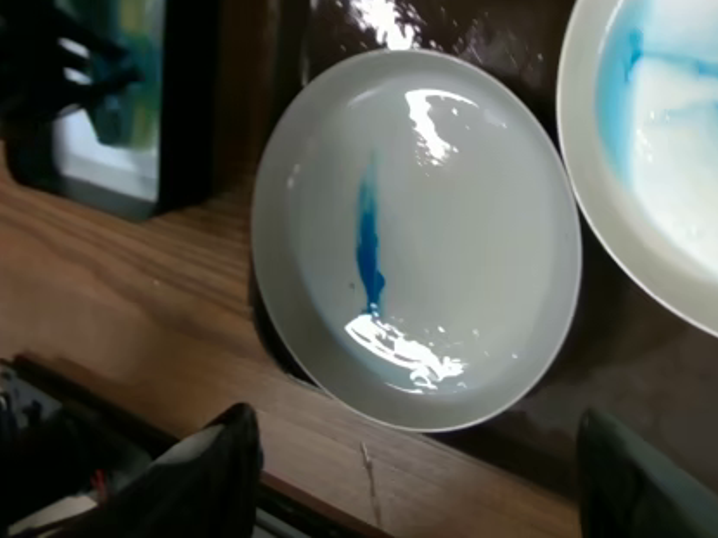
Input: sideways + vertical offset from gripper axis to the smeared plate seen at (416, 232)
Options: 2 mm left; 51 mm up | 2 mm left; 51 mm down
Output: 2 mm left; 51 mm down
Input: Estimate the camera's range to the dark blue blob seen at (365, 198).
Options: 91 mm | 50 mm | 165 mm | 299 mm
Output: 299 mm
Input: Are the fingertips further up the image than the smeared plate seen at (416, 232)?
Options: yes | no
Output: no
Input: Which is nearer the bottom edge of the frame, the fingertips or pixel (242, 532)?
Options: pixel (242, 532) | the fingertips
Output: pixel (242, 532)
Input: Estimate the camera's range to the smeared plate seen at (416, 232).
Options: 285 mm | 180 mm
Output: 285 mm
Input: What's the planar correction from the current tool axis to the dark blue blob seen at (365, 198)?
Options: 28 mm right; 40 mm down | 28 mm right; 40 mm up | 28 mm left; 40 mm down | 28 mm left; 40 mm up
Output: 28 mm left; 40 mm down
